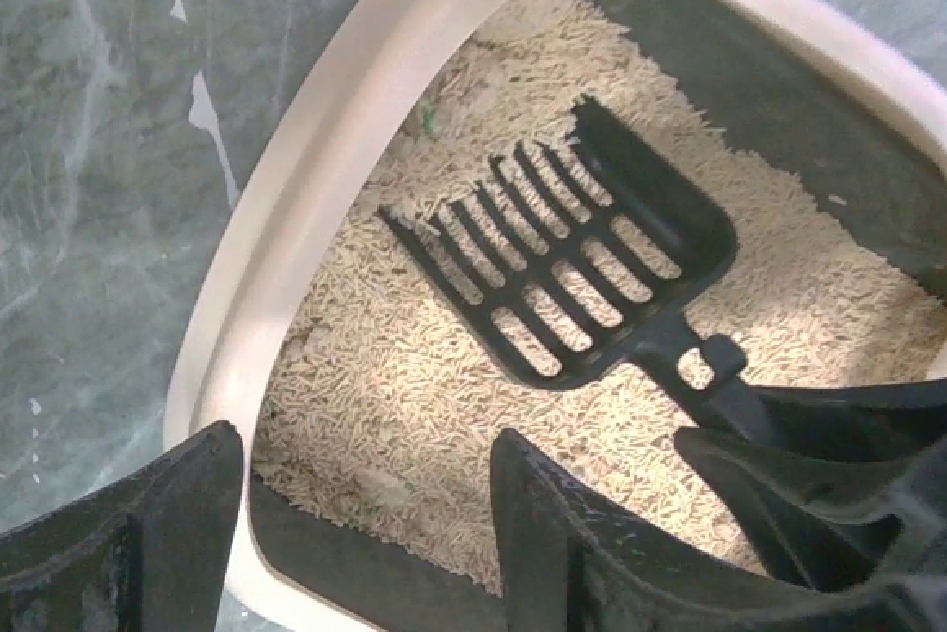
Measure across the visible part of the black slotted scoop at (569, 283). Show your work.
Real size ≈ 10.1 cm
Opposite edges: (486, 349), (694, 185)
Size in the image = √((694 - 486)² + (349 - 185)²) = 265 px
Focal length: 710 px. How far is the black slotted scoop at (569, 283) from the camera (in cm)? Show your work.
Depth = focal length × real size / size in the image = 710 × 10.1 / 265 = 27.1 cm
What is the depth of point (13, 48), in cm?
25.8
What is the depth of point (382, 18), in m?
0.20
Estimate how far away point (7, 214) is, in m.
0.27
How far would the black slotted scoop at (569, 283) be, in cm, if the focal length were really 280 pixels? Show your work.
Depth = focal length × real size / size in the image = 280 × 10.1 / 265 = 10.7 cm
